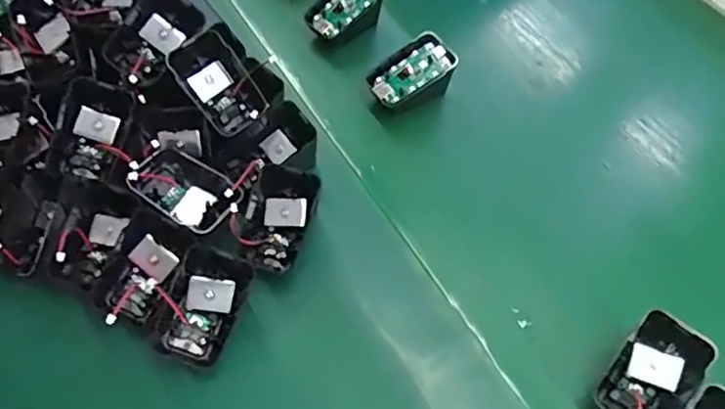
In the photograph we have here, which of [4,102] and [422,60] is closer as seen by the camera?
[4,102]

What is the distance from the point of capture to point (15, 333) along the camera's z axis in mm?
365

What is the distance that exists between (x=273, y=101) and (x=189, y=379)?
199 mm

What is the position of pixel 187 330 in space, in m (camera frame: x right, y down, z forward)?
(-0.109, 0.078, 0.362)

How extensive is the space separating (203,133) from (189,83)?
0.122 ft

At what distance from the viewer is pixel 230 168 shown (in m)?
0.420

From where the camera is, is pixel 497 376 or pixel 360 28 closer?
pixel 497 376

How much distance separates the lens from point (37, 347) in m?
0.359

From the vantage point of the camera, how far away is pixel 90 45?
1.388 feet

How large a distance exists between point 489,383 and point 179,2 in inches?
13.09

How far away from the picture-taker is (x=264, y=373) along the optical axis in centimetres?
36.3

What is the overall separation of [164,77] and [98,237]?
11.9cm

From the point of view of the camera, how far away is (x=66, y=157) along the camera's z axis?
40.4 cm

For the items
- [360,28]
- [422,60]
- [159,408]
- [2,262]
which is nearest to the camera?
[159,408]

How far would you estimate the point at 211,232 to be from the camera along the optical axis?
1.212 feet

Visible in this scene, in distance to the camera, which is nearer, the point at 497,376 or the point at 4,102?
the point at 497,376

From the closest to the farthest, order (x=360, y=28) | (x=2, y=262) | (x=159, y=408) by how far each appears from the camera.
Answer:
(x=159, y=408), (x=2, y=262), (x=360, y=28)

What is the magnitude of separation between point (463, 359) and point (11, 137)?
0.331 m

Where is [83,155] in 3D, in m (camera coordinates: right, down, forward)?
(-0.193, -0.034, 0.403)

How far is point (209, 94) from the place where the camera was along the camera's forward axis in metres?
0.425

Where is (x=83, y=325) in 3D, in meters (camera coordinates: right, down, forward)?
(-0.172, 0.075, 0.360)

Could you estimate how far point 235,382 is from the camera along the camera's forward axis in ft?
1.178

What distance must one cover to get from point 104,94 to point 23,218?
0.101 metres
